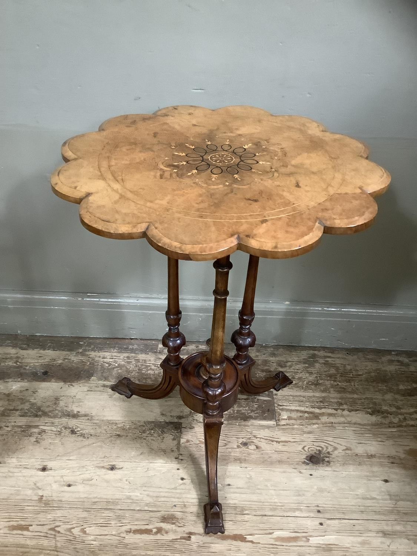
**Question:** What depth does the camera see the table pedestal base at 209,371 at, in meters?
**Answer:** 1.229 m

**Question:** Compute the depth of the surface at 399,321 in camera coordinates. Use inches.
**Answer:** 63.5 in

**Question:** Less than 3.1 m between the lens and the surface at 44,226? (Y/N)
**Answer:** Y

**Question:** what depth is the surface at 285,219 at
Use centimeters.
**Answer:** 100.7 cm

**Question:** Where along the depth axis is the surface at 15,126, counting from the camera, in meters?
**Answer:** 1.384 m

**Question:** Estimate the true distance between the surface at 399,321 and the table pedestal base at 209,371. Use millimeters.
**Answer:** 590 mm

